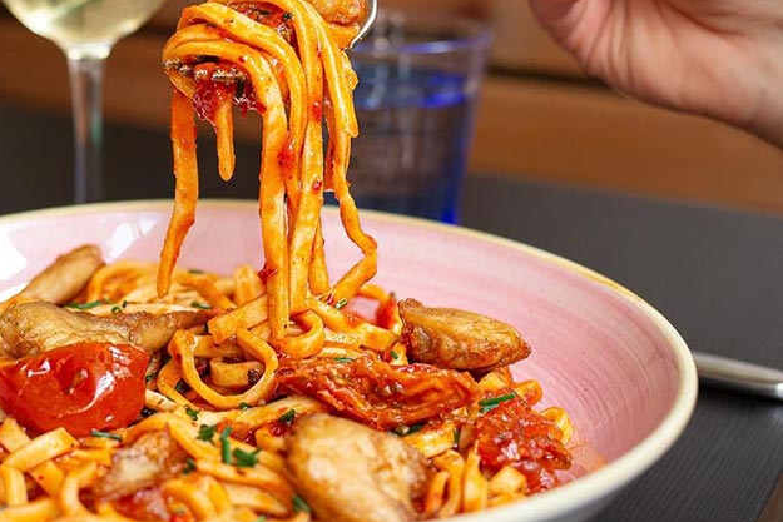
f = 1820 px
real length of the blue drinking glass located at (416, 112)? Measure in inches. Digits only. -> 3
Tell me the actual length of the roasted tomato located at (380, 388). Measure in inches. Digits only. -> 2
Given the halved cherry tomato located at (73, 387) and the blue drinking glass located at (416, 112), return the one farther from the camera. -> blue drinking glass
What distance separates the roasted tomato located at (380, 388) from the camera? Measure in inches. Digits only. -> 19
